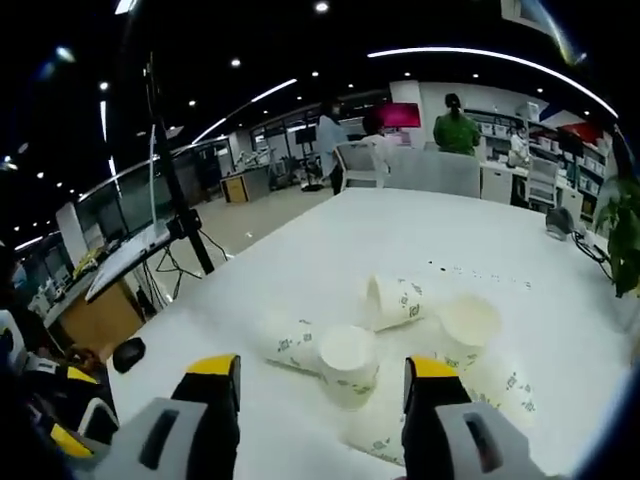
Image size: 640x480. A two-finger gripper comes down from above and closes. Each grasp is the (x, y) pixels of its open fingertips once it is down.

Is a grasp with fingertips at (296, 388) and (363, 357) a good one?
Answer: No

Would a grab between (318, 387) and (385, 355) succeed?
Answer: Yes

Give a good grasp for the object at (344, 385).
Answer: [[311, 367], [386, 357]]

